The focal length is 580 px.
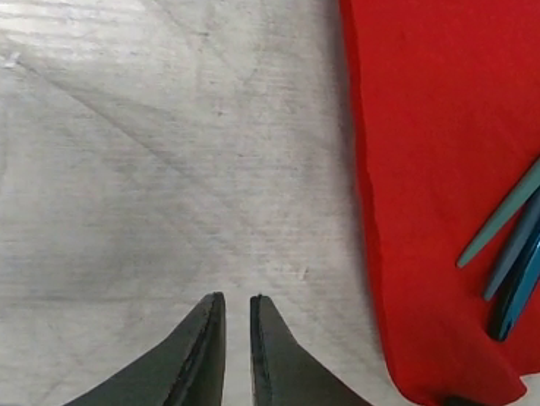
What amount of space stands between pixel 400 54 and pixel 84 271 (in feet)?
0.463

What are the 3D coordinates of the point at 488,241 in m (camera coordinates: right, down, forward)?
(0.096, 0.017, 0.254)

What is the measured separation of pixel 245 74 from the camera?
20.3cm

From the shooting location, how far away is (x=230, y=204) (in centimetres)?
21.1

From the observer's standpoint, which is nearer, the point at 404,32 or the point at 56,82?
the point at 56,82

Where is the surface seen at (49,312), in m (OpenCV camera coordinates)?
(-0.076, 0.038, 0.194)

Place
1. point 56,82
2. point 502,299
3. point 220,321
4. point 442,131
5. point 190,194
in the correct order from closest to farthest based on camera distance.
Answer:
point 220,321
point 56,82
point 190,194
point 442,131
point 502,299

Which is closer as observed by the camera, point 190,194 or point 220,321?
point 220,321

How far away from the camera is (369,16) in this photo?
215mm

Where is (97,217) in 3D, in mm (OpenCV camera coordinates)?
(-58, 5, 194)

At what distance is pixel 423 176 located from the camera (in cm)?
23.8

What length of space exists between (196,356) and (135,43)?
122mm

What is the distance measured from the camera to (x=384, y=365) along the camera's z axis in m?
0.253

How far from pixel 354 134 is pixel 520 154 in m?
0.082

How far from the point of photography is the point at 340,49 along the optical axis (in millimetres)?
214

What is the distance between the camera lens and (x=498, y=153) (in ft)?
0.818

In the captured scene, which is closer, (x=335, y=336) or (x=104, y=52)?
(x=104, y=52)

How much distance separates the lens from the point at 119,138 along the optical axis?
0.191 metres

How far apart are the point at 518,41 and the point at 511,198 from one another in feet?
0.214

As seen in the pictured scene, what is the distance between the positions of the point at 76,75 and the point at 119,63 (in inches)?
0.55

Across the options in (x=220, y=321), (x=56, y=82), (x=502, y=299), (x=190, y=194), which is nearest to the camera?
(x=220, y=321)

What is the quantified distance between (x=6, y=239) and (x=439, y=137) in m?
0.167

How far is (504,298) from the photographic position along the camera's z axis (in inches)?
10.32
